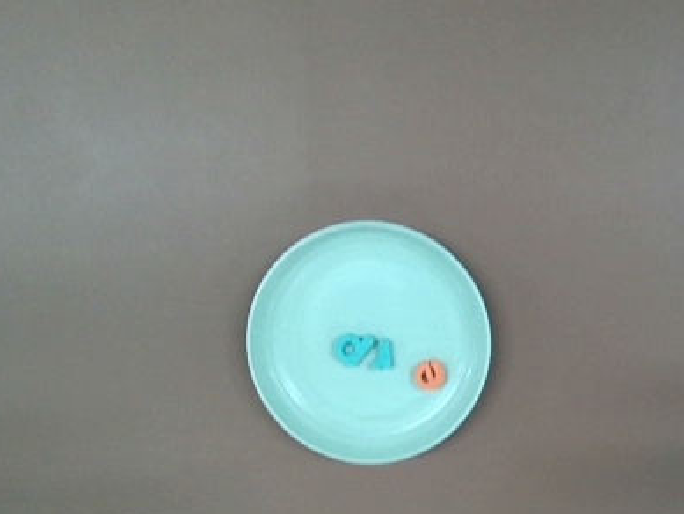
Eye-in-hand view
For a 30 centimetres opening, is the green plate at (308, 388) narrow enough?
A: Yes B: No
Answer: A
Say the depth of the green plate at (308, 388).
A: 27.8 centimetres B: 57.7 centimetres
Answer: B
